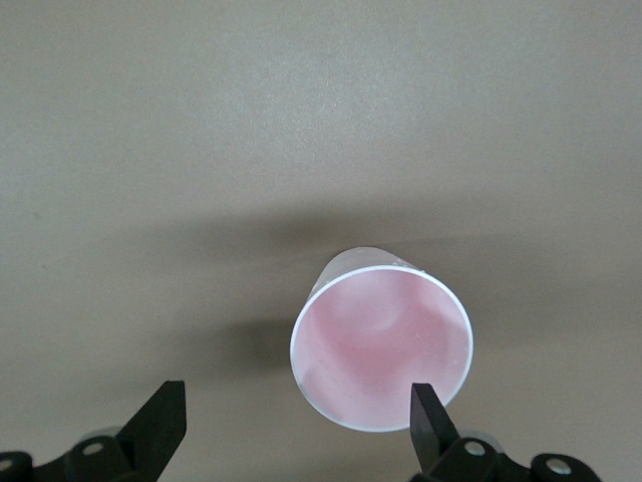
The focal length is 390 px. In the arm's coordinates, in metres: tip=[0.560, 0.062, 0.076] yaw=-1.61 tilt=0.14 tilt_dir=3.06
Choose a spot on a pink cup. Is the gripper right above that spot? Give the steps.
Pink cup: at (382, 328)
Where the gripper would land: (299, 392)
Gap right in the picture ≈ 0.045 m
Gap up in the picture ≈ -0.006 m (measured in the arm's xy plane; from this camera angle, the point appears above the landing spot)
Picture right, in the arm's axes = (cos(yaw), sin(yaw)) = (cos(-1.61), sin(-1.61)) = (-0.039, -0.999)
Picture up, in the arm's axes = (-sin(yaw), cos(yaw)) = (0.999, -0.039)
Move = gap right · picture right + gap up · picture up = 0.045 · (-0.039, -0.999) + (-0.006) · (0.999, -0.039) = (-0.008, -0.045) m
Target = tip + move = (0.560, 0.062) + (-0.008, -0.045) = (0.552, 0.017) m
Length of the move = √((-0.008)² + (-0.045)²) = 0.046 m
Lined up (within 0.02 m)? 0.046 ≥ 0.02, so no
